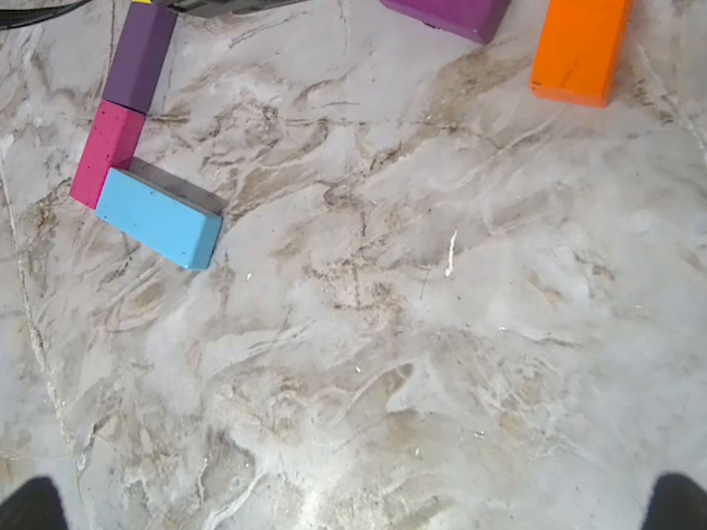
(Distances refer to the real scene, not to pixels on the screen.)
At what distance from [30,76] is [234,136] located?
21.3 centimetres

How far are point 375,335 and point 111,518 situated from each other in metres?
0.19

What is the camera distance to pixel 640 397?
21.9 centimetres

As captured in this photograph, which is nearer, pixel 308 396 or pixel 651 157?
pixel 651 157

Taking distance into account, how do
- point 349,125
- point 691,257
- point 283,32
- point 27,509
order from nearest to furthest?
point 27,509, point 691,257, point 349,125, point 283,32

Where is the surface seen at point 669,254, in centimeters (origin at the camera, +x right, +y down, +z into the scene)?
(11.3, -0.5, 21.6)

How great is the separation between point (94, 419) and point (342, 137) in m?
0.21

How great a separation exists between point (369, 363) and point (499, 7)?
0.506 ft

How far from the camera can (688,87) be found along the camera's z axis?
213mm

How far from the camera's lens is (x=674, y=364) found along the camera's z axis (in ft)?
0.70

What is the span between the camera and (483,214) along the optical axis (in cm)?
25.1

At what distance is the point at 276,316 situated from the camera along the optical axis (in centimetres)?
30.2

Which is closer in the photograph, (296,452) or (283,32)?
(296,452)

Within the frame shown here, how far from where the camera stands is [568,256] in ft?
0.76

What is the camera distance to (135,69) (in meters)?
0.35

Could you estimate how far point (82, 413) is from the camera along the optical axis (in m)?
0.37

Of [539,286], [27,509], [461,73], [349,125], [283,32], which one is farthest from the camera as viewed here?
[283,32]

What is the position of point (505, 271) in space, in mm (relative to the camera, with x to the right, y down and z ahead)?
(62, 1, 245)

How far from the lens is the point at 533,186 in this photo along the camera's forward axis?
0.789 ft

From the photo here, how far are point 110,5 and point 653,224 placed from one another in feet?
1.17

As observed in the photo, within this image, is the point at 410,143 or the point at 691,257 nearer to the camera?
the point at 691,257

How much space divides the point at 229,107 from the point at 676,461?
0.26 metres

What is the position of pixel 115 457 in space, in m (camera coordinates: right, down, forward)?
(-0.131, 0.095, 0.351)
